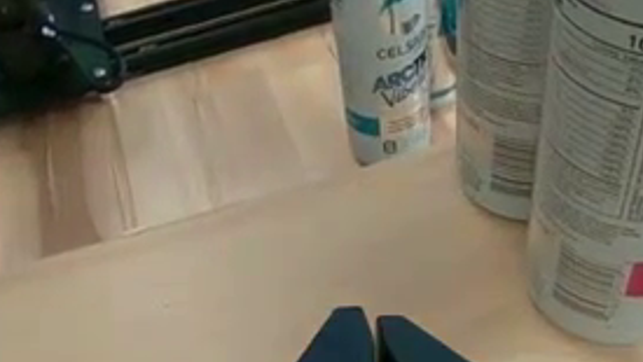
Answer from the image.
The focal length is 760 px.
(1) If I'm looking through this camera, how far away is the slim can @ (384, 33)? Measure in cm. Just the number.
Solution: 44.5
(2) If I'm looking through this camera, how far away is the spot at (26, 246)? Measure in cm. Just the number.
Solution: 51.9
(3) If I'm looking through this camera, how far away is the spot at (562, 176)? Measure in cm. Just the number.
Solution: 21.0
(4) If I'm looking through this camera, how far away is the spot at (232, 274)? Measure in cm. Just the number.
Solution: 29.3
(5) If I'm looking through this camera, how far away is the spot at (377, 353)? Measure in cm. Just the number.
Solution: 9.0
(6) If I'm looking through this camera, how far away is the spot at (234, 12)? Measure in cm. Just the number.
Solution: 68.7
